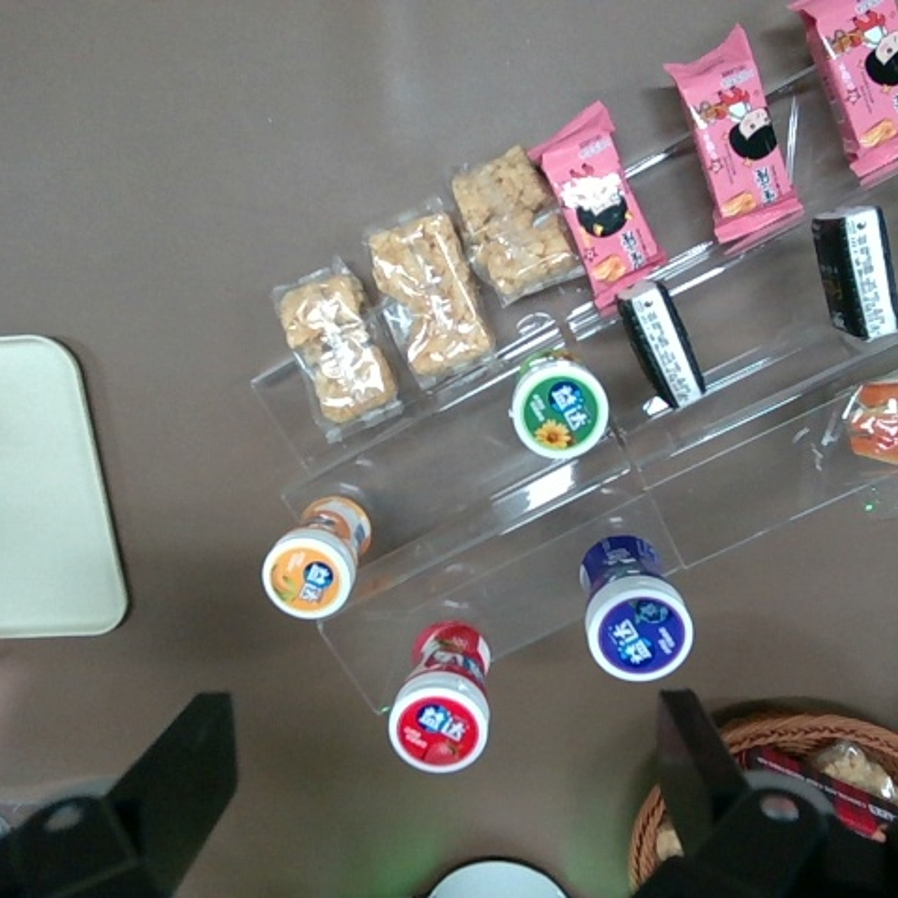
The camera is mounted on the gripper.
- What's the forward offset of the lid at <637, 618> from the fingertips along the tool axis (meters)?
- Roughly 0.215m.
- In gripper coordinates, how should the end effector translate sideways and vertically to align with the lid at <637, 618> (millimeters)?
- Right: 81mm, down: 62mm.
